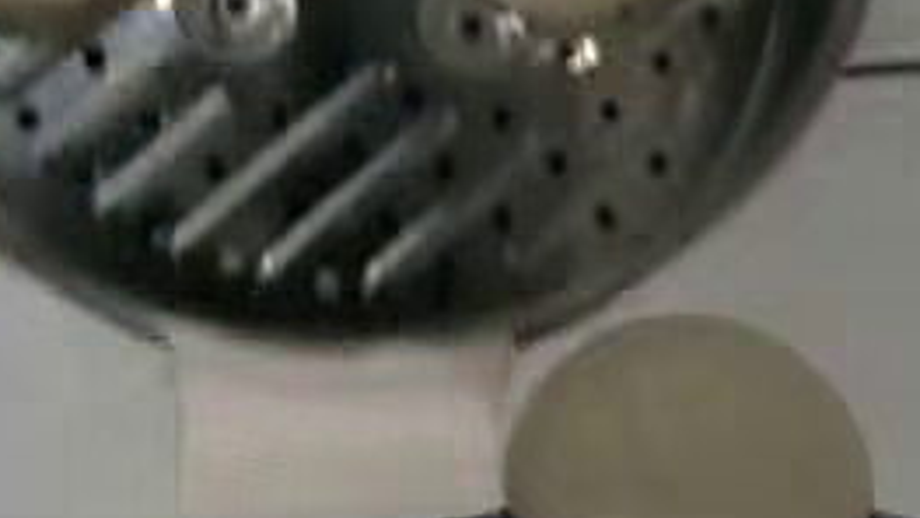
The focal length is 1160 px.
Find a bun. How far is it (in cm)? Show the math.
Position in the image: (683, 470)
Edge pixels: (505, 479), (872, 479)
Apparent size = 872 - 505 = 367 px
Physical size ≈ 7.2 cm
Depth = focal length · physical size / apparent size = 1160 · 7.2 / 367 = 22.8 cm
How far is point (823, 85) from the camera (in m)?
0.31
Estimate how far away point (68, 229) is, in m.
0.32
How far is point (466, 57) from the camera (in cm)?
36.3
